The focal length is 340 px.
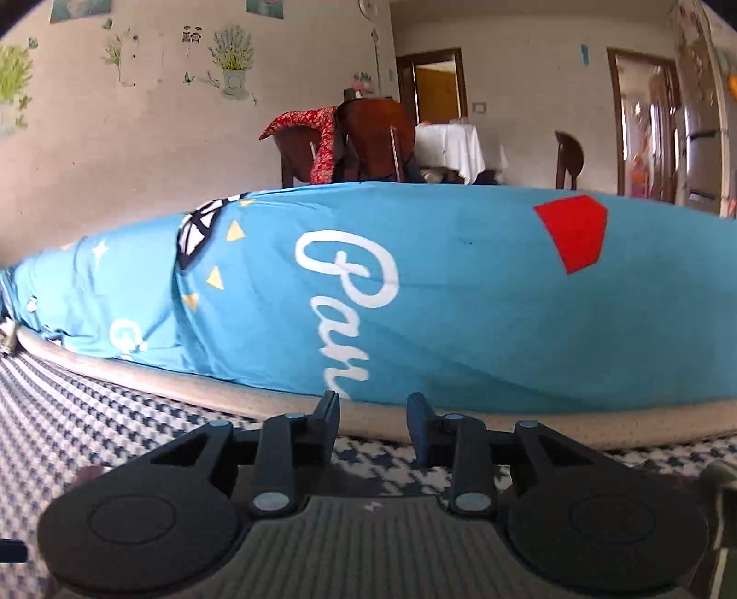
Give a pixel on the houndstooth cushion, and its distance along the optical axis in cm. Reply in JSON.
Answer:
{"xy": [92, 415], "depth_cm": 27.5}

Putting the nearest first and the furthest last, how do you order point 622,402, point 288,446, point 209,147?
point 288,446 < point 622,402 < point 209,147

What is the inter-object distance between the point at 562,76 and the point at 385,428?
4142 millimetres

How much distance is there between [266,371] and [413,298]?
0.478ft

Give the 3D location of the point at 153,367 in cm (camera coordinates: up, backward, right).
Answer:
(-5.5, -33.6, -25.1)

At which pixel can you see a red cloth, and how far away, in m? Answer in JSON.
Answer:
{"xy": [326, 132], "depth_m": 1.276}

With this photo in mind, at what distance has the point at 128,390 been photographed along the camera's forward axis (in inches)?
12.47

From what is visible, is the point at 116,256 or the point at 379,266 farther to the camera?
the point at 116,256

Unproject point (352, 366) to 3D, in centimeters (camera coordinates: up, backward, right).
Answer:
(-3.7, -27.2, -1.5)

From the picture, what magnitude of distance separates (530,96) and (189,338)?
4065 millimetres

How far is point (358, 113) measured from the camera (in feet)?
3.899

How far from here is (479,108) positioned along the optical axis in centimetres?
325.9

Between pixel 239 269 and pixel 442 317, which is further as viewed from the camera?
pixel 239 269

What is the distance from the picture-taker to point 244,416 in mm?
277

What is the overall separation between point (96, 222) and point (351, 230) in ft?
4.437

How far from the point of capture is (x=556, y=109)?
280.1 centimetres

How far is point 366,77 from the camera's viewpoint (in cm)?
229.7

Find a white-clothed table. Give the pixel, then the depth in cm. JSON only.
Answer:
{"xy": [452, 143], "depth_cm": 152.7}

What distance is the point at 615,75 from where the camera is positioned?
2.249 meters

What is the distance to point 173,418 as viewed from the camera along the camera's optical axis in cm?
27.3
